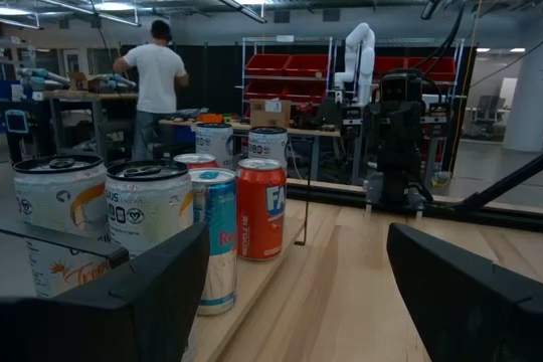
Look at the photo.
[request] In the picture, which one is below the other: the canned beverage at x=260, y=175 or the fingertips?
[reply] The fingertips appear below the canned beverage at x=260, y=175 in the picture.
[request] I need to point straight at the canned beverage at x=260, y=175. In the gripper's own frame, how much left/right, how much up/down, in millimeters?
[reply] It's 29mm to the left and 65mm down.
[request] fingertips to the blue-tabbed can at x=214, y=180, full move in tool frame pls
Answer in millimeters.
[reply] It's 64mm to the left, 39mm down and 172mm forward in the gripper's frame.
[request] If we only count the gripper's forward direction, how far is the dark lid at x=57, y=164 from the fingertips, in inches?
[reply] About 5in, forward only.
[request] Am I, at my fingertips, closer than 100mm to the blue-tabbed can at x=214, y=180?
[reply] no
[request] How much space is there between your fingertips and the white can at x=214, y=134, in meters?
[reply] Looks like 0.40m.
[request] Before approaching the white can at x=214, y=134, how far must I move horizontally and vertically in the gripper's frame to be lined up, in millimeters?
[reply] Aligning the claw with the white can at x=214, y=134 in the end effector's frame takes 102mm to the left and 40mm down.
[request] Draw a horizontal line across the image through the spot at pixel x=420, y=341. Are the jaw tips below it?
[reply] No.
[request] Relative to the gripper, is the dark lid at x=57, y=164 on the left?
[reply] yes
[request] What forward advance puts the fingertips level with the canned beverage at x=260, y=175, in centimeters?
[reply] 27cm.
